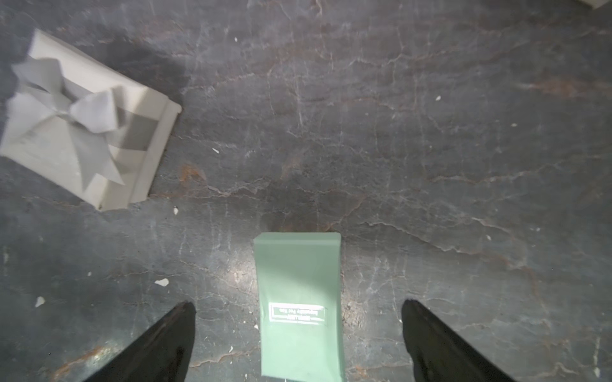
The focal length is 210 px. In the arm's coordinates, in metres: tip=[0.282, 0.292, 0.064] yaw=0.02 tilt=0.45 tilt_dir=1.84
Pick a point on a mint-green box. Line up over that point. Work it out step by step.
Mint-green box: pixel (298, 265)
Where the gripper would land: (306, 289)
Offset right in the image ~ -0.005 m
Offset up in the image ~ 0.012 m
Image right, in the arm's axes = (cos(yaw), sin(yaw)) = (cos(0.02), sin(0.02)) = (1.000, 0.020)
Image up, in the arm's axes = (-sin(yaw), cos(yaw)) = (-0.020, 1.000)
Move = offset right * image right + offset up * image up = -0.005 * (1.000, 0.020) + 0.012 * (-0.020, 1.000) = (-0.005, 0.012) m
Target = tip + move = (0.282, 0.292) + (-0.005, 0.012) = (0.277, 0.304) m
Distance to move = sqrt((-0.005)**2 + 0.012**2) = 0.013 m
Lined up before moving (within 0.02 m)? 0.013 < 0.02, so yes
